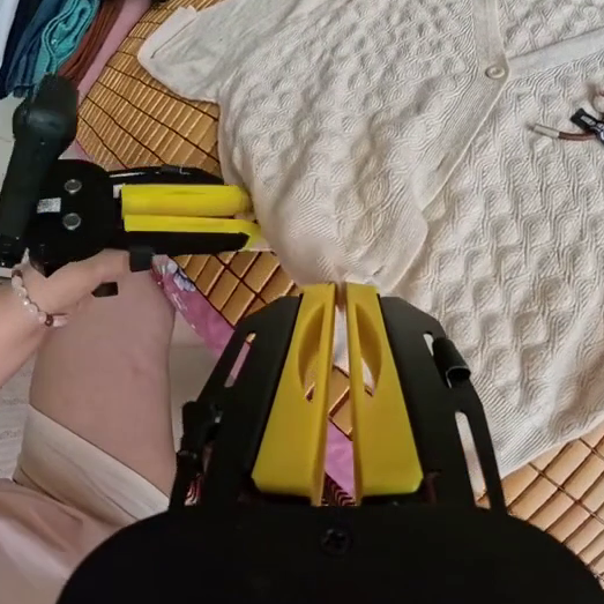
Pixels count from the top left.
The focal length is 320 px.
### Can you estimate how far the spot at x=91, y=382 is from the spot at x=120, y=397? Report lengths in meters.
approx. 0.035 m

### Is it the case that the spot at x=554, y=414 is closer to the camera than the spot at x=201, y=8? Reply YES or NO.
YES

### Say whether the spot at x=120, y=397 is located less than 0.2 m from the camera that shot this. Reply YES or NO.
NO

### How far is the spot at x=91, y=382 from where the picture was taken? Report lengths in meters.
approx. 0.302 m

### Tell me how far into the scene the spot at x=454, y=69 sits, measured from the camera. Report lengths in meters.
approx. 0.215 m

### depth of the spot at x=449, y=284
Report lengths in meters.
approx. 0.208 m

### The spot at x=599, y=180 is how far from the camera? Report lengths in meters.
approx. 0.163 m

